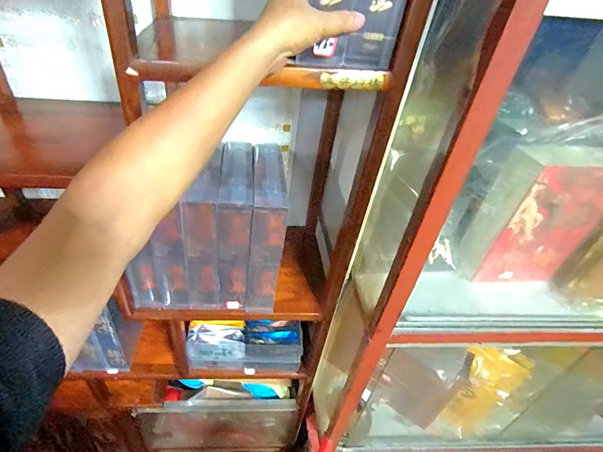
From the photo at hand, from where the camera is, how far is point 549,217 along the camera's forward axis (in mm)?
607

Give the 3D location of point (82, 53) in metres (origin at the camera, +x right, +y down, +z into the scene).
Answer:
(-0.419, -0.331, 0.612)

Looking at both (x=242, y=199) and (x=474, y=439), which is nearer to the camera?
(x=242, y=199)

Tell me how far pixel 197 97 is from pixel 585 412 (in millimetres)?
1193

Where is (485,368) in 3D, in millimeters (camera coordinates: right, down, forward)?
(429, 336, 852)

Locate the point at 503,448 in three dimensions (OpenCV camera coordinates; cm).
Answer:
(54.5, 60.9, 99.4)

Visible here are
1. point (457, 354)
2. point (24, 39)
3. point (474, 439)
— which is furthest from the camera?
point (474, 439)

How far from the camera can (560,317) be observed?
640 mm

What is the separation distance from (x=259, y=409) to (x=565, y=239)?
891mm

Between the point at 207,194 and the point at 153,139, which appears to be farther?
the point at 207,194

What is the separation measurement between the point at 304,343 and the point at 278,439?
0.539m

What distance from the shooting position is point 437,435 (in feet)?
3.165

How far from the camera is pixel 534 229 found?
0.623 m

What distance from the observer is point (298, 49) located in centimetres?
36.1

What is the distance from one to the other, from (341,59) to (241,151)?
0.302 meters

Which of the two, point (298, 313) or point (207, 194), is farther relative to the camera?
point (298, 313)

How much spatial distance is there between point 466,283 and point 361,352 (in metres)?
0.235

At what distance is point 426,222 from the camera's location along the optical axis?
1.363 feet

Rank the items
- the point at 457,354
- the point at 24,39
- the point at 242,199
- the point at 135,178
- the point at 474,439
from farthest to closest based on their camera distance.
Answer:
the point at 474,439 > the point at 457,354 > the point at 24,39 > the point at 242,199 > the point at 135,178

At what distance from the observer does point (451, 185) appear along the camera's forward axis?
1.275 feet

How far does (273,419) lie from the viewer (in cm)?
108.2

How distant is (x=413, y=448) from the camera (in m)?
0.929

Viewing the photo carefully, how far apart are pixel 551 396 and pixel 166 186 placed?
1.131 m
